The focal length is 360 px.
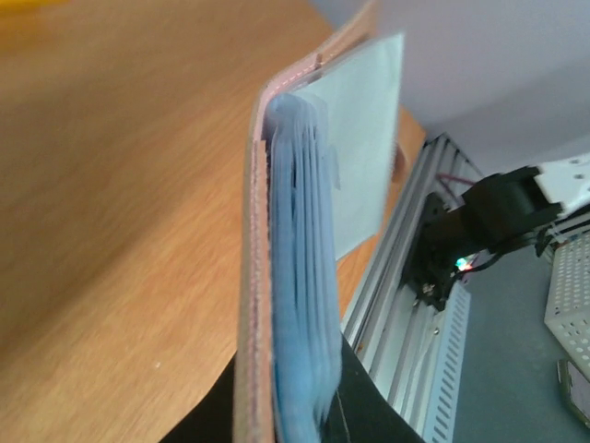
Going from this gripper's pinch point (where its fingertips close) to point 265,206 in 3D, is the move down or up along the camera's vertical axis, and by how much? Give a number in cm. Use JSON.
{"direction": "up", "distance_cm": 3.7}

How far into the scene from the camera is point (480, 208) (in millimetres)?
413

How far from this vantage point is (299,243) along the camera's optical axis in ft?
0.253

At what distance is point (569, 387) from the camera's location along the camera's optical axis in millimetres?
516

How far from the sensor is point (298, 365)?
0.214 ft

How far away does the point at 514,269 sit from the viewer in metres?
0.625

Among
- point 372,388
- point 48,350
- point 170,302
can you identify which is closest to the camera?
point 372,388

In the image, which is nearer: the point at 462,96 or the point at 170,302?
the point at 170,302

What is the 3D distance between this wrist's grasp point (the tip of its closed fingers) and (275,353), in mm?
31

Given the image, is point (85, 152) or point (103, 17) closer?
point (85, 152)

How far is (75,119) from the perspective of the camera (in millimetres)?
286

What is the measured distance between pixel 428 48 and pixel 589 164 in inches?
14.36

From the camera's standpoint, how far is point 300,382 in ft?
0.210

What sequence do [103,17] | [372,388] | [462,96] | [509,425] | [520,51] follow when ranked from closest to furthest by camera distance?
[372,388] → [103,17] → [509,425] → [520,51] → [462,96]

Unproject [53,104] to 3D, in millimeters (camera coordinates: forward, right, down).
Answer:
(281, -188, -90)

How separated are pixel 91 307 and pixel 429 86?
660mm

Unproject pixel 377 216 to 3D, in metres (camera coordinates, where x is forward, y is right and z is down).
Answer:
(0.165, 0.039, -0.001)

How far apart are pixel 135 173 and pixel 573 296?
67.8cm

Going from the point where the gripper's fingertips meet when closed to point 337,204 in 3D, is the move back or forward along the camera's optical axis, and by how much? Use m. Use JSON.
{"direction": "forward", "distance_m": 0.045}

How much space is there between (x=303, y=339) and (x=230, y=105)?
0.368 m

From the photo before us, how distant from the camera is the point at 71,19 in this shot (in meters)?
0.326

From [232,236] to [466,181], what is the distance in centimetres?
51.9

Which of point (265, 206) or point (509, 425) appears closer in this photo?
point (265, 206)

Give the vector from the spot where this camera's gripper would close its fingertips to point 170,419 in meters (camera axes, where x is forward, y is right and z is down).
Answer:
(0.138, -0.080, 0.097)

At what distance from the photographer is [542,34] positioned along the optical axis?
0.558 metres

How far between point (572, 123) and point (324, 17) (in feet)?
1.529

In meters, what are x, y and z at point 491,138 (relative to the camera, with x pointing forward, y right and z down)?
(0.686, 0.382, -0.153)
